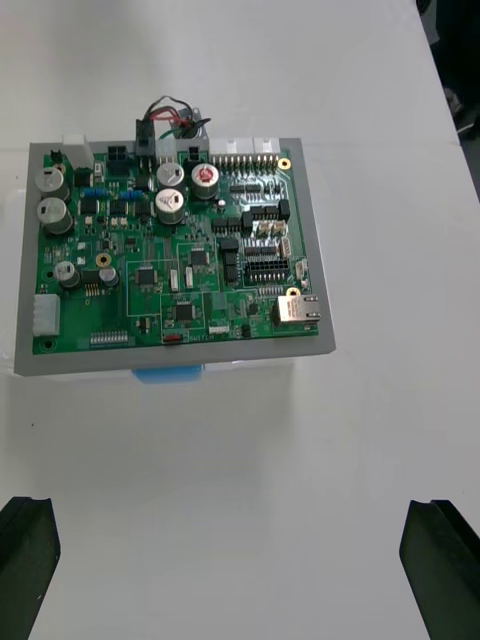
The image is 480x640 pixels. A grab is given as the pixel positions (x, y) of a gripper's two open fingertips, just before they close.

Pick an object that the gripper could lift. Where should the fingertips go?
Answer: [[291, 282], [297, 343]]

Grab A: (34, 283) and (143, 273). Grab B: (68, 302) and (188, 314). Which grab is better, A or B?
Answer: A

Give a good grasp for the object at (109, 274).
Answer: [[38, 271], [140, 283]]

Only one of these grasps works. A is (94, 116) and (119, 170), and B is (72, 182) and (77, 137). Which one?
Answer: B

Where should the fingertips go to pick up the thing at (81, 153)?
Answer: [[73, 131], [95, 187]]

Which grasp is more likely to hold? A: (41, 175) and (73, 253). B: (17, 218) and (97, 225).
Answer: B

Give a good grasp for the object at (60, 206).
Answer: [[13, 217], [103, 221]]

